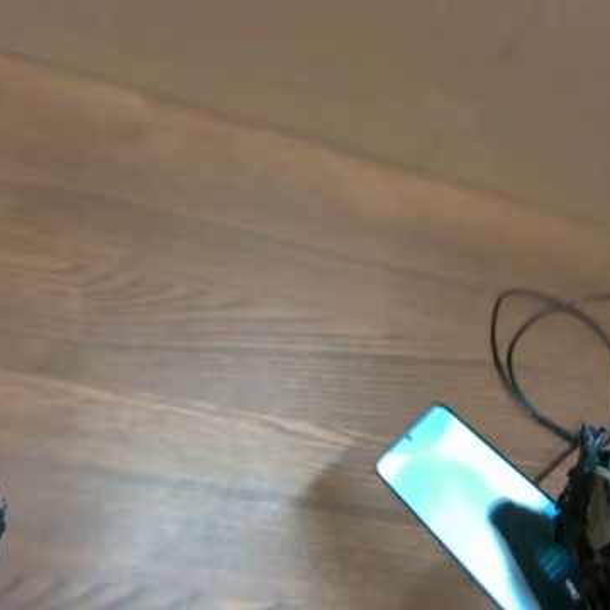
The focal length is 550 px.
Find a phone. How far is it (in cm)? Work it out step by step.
Pixel: (473, 499)
Edges: (453, 554), (531, 481)
Apparent size = sqrt((531 - 453)^2 + (554 - 481)^2) = 107 px
True size ≈ 7.3 cm
Distance from the camera = focal length * true size / apparent size = 550 * 7.3 / 107 = 37.5 cm
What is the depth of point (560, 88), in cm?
62.6
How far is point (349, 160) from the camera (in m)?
0.731
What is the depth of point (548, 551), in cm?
34.4
